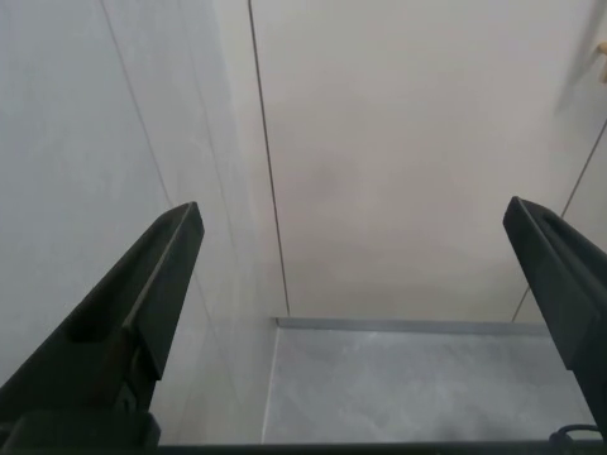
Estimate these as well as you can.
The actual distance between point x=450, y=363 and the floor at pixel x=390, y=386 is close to 13.0 cm.
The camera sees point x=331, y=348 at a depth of 80.3 cm.
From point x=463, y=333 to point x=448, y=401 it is 14.4 cm.
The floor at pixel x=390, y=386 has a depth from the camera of 75.1 cm.
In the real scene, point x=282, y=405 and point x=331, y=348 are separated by 14.1 cm, point to point.
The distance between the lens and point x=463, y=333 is 81.0 cm.
